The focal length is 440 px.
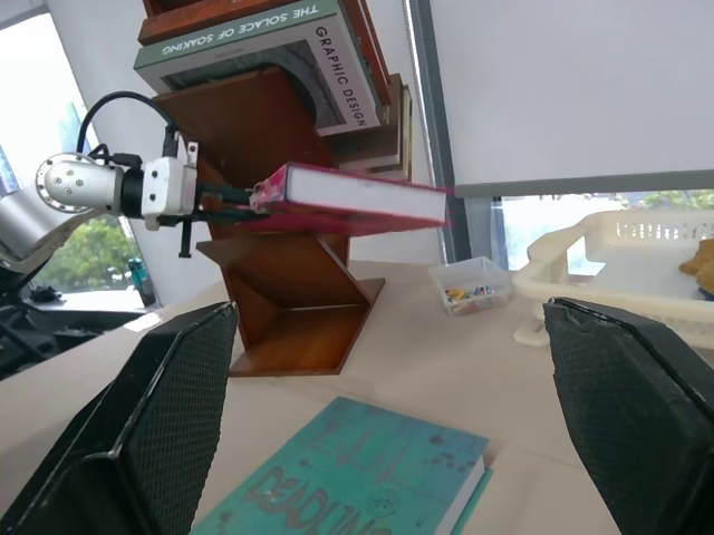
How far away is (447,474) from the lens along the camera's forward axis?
0.318 metres

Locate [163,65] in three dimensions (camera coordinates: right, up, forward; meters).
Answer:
(-0.191, 0.208, 0.447)

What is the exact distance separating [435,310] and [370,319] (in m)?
0.092

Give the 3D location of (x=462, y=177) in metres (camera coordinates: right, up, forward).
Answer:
(0.241, 0.193, 0.938)

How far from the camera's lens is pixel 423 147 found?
952 millimetres

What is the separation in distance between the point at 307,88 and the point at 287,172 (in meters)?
0.201

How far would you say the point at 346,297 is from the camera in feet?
2.206

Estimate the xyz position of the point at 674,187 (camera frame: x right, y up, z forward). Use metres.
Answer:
(0.545, 0.135, 0.727)

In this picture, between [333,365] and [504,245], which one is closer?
[333,365]

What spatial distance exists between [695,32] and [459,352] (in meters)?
0.601

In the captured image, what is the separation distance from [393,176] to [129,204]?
1.150ft

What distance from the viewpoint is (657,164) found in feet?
2.395

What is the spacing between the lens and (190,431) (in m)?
0.075

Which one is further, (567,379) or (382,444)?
(382,444)

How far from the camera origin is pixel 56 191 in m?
0.389

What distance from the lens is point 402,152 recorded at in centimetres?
60.4

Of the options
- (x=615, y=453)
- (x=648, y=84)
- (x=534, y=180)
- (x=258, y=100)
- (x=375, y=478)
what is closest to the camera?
(x=615, y=453)

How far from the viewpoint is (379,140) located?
0.596 meters

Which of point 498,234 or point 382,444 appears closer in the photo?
point 382,444

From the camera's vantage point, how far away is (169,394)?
6.9 cm

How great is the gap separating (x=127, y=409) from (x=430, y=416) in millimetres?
392

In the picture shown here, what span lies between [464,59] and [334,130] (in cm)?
44.4

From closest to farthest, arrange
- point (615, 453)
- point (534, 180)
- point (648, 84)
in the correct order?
point (615, 453), point (648, 84), point (534, 180)
